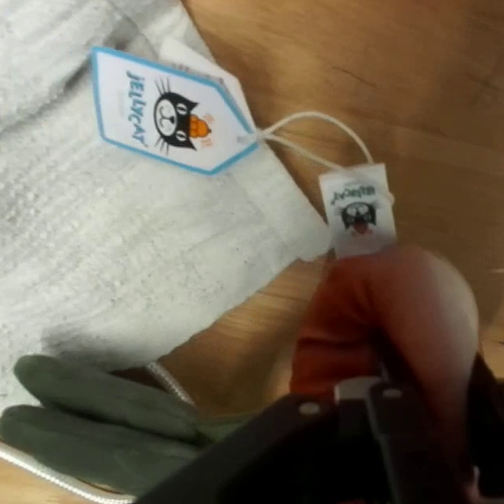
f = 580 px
**Listing the small white tag at x=354, y=191 and the paper tag at x=170, y=116 by position from left to right, someone accidentally reversed the order. Which ended up first, the paper tag at x=170, y=116 or the small white tag at x=354, y=191?**
The small white tag.

**To grab the paper tag at x=170, y=116 from the side while staying clear of the small white tag at x=354, y=191, approach from its left or right side, camera's view?**
Left.

